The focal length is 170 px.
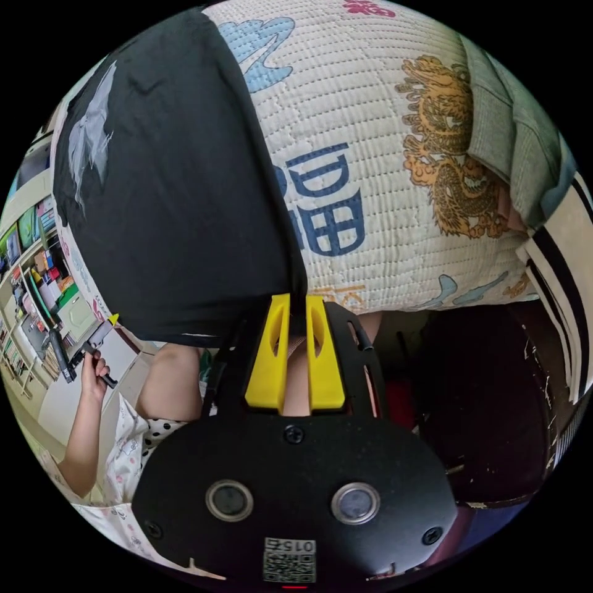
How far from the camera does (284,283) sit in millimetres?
180

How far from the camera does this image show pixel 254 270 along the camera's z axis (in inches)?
6.80

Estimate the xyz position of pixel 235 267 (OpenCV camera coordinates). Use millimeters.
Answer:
(-64, -36, 170)

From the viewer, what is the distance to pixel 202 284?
0.186 m

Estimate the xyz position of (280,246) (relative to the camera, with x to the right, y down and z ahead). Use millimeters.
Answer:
(-17, -53, 159)

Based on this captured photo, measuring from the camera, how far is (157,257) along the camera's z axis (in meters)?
0.164

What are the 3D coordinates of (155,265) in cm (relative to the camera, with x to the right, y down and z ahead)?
(-17.8, -4.6, 17.2)

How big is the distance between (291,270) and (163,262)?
0.156 m

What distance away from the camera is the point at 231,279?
0.590ft

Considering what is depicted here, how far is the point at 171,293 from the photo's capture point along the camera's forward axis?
0.198m

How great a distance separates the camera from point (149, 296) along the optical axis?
0.204 metres

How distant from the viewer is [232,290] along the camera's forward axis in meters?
0.189

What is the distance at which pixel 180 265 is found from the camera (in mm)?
171
